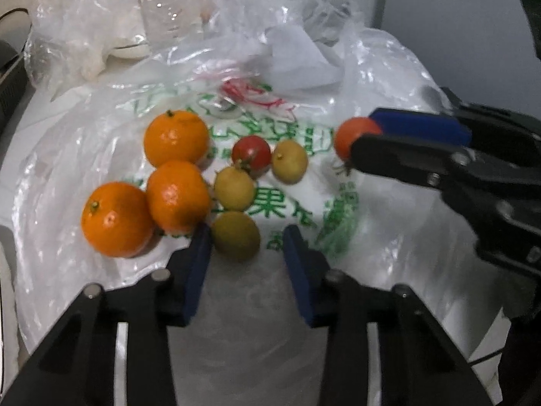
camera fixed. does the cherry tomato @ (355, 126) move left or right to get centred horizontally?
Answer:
Left.
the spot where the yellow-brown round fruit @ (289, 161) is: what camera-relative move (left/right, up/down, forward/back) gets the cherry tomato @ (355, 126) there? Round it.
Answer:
3 centimeters to the left; 2 centimeters down; 4 centimeters forward.
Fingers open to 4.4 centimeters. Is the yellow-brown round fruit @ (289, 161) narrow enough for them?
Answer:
Yes.
